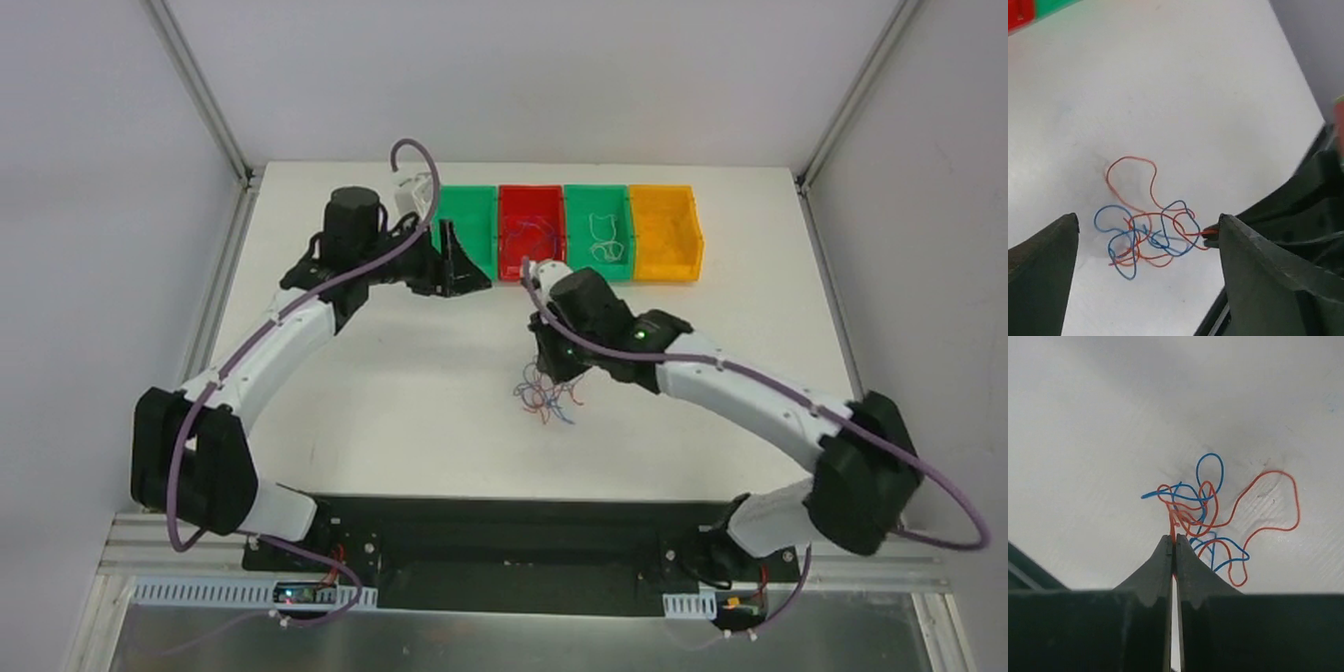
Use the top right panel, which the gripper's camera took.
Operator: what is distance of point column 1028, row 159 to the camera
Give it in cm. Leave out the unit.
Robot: 33.1
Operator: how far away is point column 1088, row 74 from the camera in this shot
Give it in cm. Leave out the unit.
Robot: 39.2
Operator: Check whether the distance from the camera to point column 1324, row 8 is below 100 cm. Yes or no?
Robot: Yes.
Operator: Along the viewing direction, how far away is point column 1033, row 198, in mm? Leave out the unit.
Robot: 329
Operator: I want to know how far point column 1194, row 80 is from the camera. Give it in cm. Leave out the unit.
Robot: 50.9
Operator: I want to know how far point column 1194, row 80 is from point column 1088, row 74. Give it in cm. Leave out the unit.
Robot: 16.9
